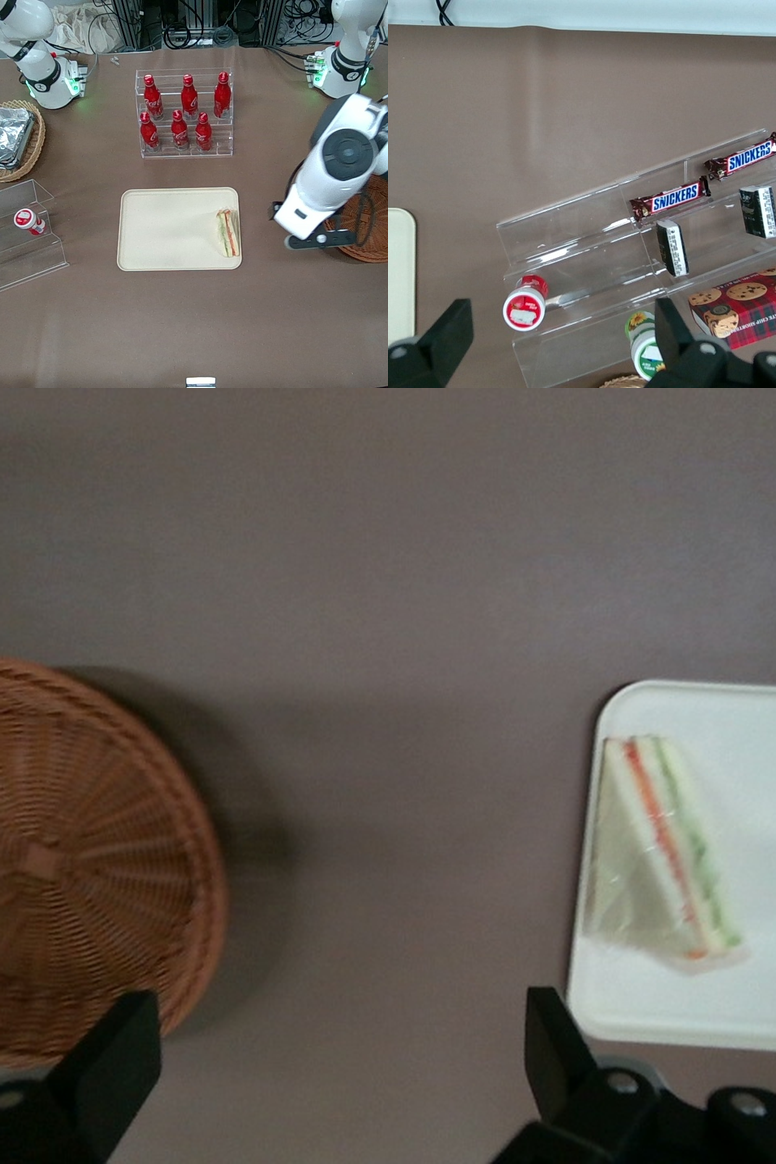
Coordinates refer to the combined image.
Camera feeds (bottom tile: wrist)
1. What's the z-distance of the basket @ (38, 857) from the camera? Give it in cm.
about 46.8 centimeters
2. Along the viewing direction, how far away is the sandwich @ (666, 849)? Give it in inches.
about 16.5 inches
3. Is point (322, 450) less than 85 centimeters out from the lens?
yep
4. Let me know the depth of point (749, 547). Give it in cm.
about 37.9 centimeters
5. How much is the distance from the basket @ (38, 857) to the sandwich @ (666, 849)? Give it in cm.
about 44.8 centimeters
